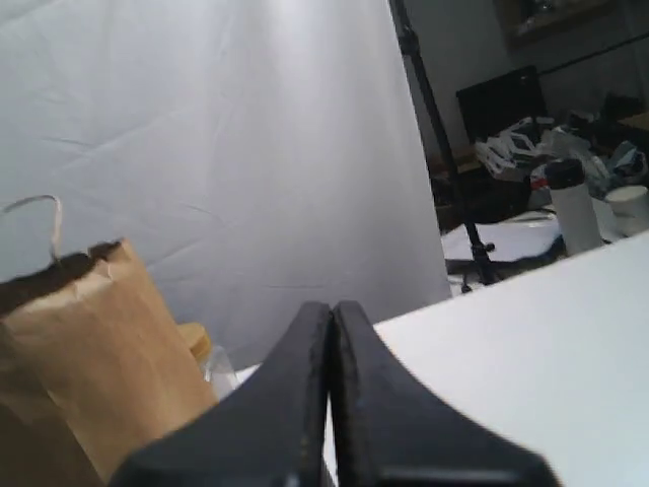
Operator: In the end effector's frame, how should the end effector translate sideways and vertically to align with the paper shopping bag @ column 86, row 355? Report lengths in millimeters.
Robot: left by 121 / down by 79
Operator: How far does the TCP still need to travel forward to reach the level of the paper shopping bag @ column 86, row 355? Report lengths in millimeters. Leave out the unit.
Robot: 117
